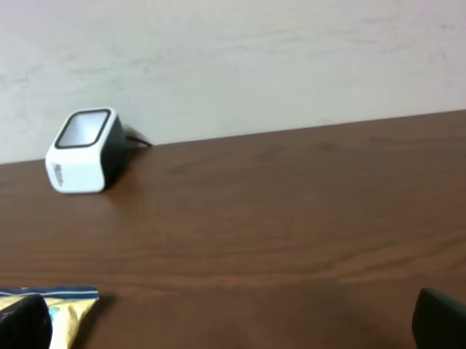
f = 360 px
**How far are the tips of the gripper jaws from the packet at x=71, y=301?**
roughly 251 mm

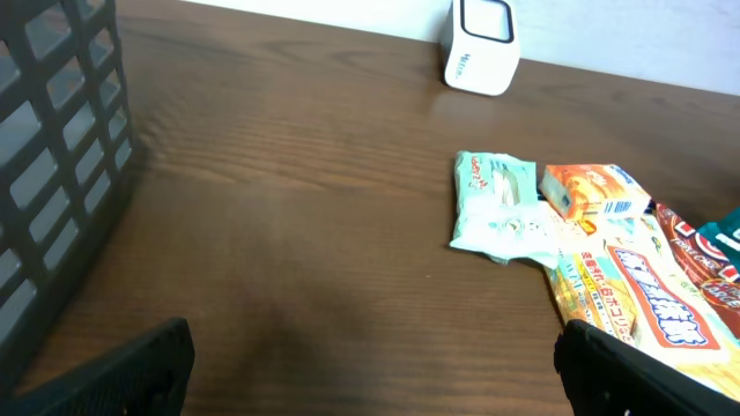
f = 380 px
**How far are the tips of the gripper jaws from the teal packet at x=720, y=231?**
roughly 407 mm

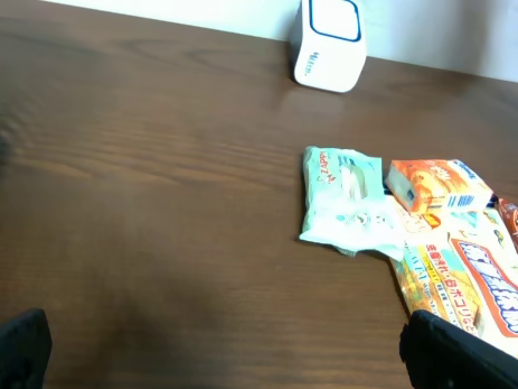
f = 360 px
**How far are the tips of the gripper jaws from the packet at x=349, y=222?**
roughly 223 mm

